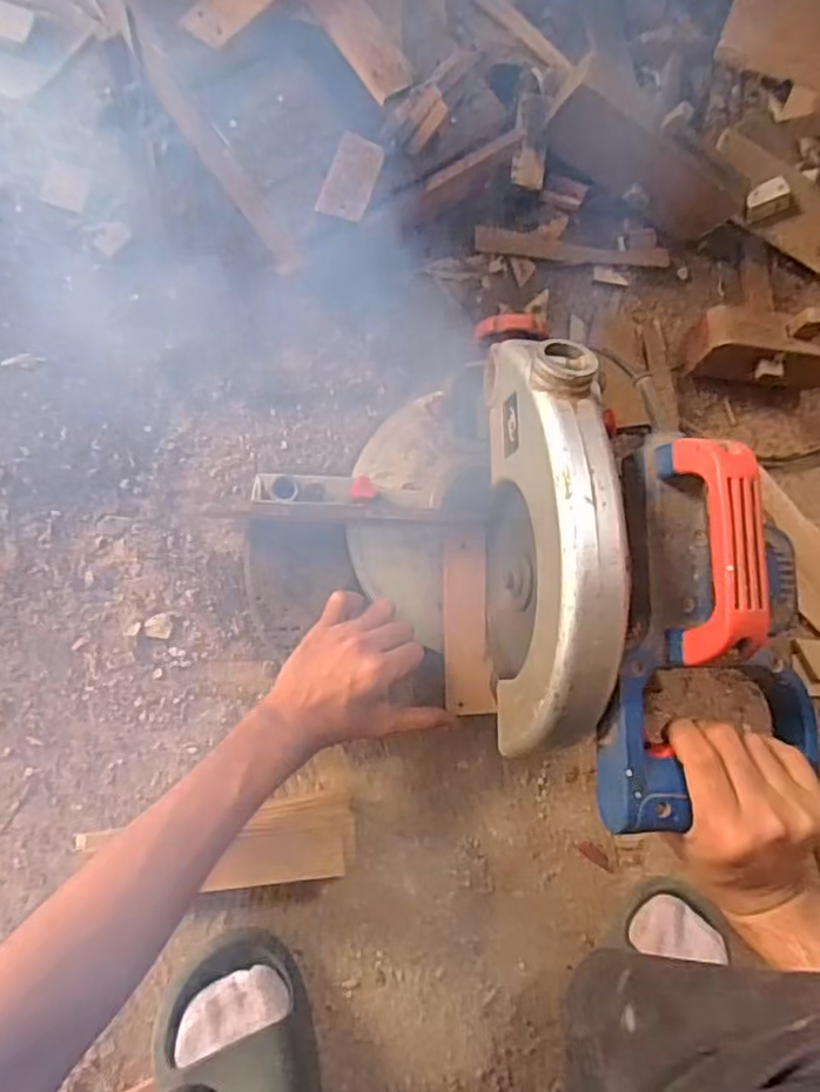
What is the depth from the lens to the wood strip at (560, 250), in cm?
65.0
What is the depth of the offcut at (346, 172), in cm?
52.0
